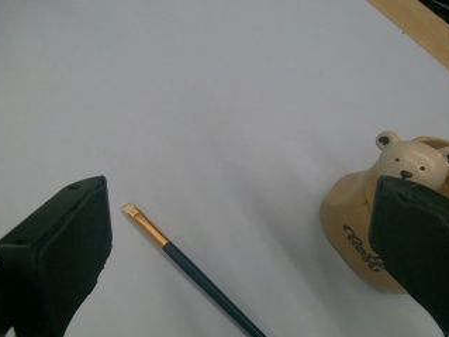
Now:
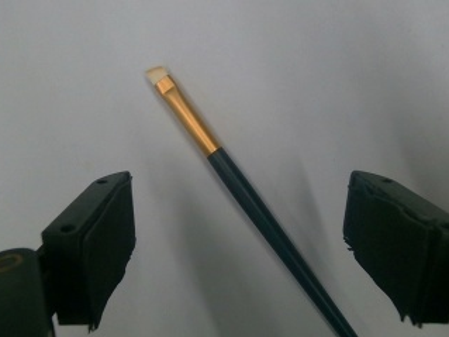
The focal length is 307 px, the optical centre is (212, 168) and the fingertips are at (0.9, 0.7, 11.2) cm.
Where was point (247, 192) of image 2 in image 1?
[188, 263]
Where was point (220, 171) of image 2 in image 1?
[170, 254]
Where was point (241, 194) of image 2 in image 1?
[186, 266]
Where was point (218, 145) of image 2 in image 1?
[168, 240]
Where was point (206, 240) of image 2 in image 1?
[167, 301]
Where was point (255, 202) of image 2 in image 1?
[194, 269]
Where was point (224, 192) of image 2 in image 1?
[175, 269]
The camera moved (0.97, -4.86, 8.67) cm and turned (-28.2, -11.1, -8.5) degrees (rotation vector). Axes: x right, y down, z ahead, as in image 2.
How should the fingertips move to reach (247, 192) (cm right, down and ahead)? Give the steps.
Match in image 1: (188, 263)
Lens distortion: small
With the camera's turn undone = (188, 263) rotated by (28.2, 11.1, 8.5) degrees = (246, 108)
Disparity in y = 108 − 192 = -84 px
Pixels from centre = 108 − 168 = -60 px
Depth = (focal length × move down − pixels from centre × move ahead) ÷ disparity = (307 × (-4.86) − (-60) × 8.67) ÷ (-84) = (-1492.02 − (-520.2)) ÷ (-84) = -971.82 ÷ (-84) = 11.6 cm
Right of the camera = (x − centre x) × depth ÷ focal length = (247 − 212) × 11.6 ÷ 307 = 1.3 cm
Down from the camera = (y − centre y) × depth ÷ focal length = (192 − 168) × 11.6 ÷ 307 = 0.9 cm
Offset = (right, down, depth) − fingertips = (1.3, 0.9, 11.6) − (0.9, 0.7, 11.2) = (0.4, 0.2, 0.4) cm
If I closed now, would that point be between the fingertips? yes
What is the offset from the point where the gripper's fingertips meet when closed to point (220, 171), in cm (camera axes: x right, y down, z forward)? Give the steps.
Match in image 1: (170, 254)
Lens distortion: small
With the camera's turn undone = (170, 254) rotated by (28.2, 11.1, 8.5) degrees = (230, 97)
Disparity in y = 97 − 171 = -74 px
Pixels from centre = 97 − 168 = -71 px
Depth = (focal length × move down − pixels from centre × move ahead) ÷ disparity = (307 × (-4.86) − (-71) × 8.67) ÷ (-74) = (-1492.02 − (-615.57)) ÷ (-74) = -876.45 ÷ (-74) = 11.8 cm
Right of the camera = (x − centre x) × depth ÷ focal length = (220 − 212) × 11.8 ÷ 307 = 0.3 cm
Down from the camera = (y − centre y) × depth ÷ focal length = (171 − 168) × 11.8 ÷ 307 = 0.1 cm
Offset = (right, down, depth) − fingertips = (0.3, 0.1, 11.8) − (0.9, 0.7, 11.2) = (-0.6, -0.6, 0.6) cm
If I closed now, would that point be between the fingertips? maybe
